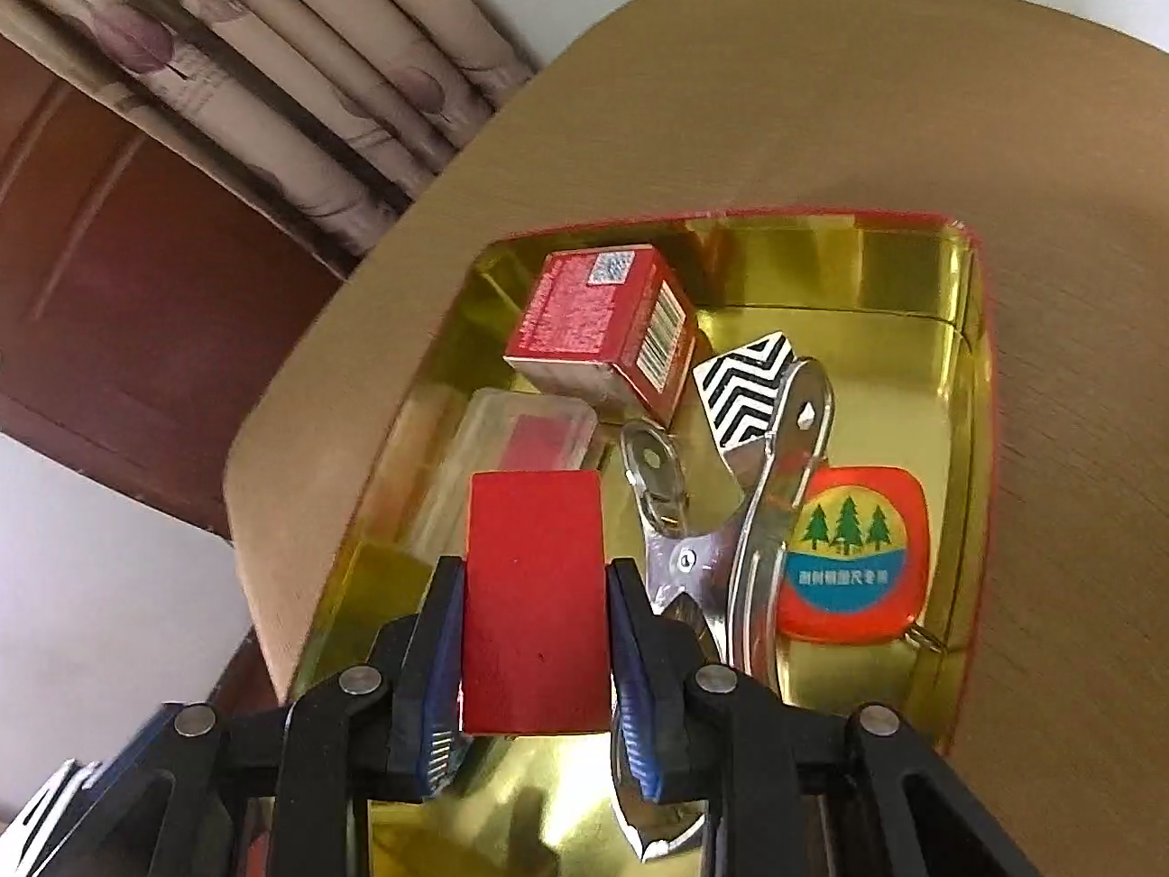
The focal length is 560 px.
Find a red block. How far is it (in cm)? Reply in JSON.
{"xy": [534, 595], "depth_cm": 10.8}
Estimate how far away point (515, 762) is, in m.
0.158
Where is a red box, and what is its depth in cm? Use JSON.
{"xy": [600, 325], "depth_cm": 14.8}
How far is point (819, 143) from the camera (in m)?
0.200
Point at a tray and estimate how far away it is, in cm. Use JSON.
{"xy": [879, 289], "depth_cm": 13.1}
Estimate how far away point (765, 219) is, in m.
0.135
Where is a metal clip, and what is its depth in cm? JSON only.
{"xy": [771, 523], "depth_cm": 11.6}
